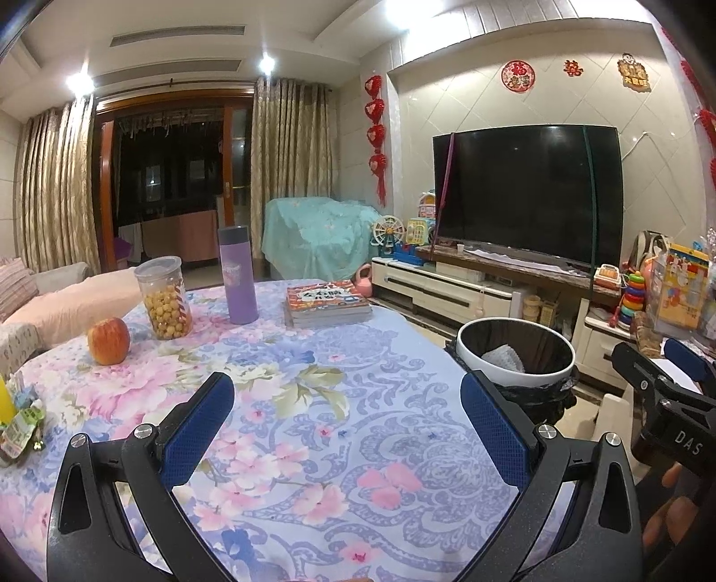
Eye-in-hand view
Prompt: Using depth, how far is the snack jar at (164, 297) from point (147, 407)?
Response: Just about 0.240 m.

Prompt: Find the distance between the flowered tablecloth at (313, 403) and the camera.
Response: Roughly 0.306 m.

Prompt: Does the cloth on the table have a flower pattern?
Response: Yes, it does.

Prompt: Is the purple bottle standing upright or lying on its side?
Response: Standing upright.

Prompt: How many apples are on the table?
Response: One apple.

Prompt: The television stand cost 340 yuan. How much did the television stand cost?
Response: The television stand cost 340 yuan.

Prompt: Need the closer of the snack jar at (164, 297) and the apple at (108, 340) to the camera.
Response: The apple is closer to the camera.

